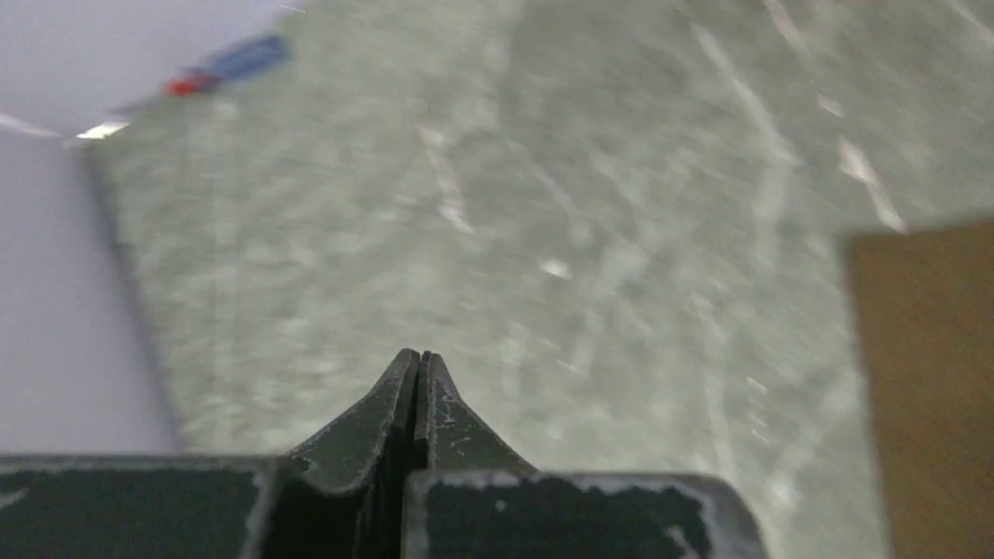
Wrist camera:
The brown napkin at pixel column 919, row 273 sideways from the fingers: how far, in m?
0.264 right
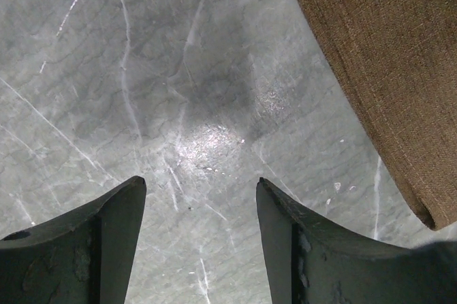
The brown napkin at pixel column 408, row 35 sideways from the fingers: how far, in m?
0.103 right
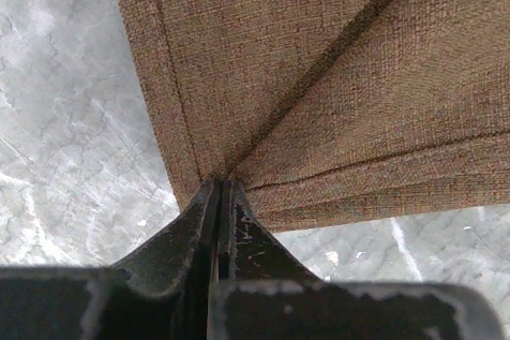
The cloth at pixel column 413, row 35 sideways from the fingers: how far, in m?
0.049 right
